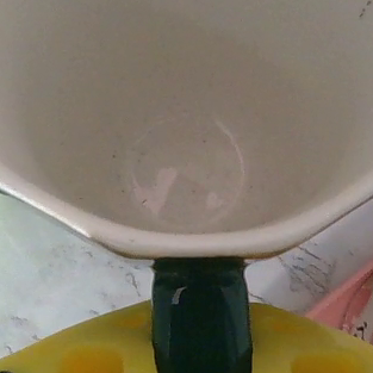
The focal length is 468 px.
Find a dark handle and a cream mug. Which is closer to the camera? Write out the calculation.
Dark handle: at (199, 338), depth ~ 6.8 cm
Cream mug: at (181, 76), depth ~ 13.0 cm
Depths: 6.8 < 13.0
Answer: dark handle
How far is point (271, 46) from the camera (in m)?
0.112
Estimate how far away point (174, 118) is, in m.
0.140
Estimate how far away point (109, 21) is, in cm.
11.1
